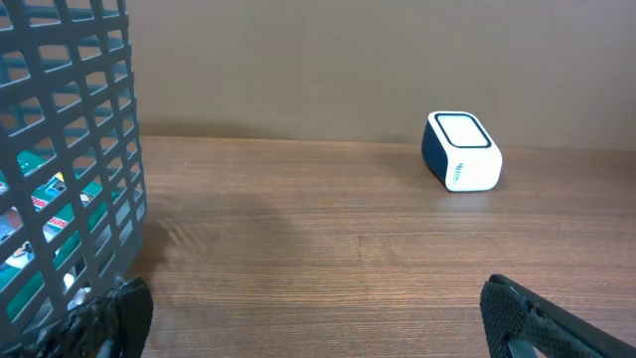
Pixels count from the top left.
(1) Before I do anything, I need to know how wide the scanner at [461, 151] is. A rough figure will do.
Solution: The scanner at [461, 151]: about 12 cm.
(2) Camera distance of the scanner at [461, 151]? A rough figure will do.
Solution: Somewhere near 47 cm.
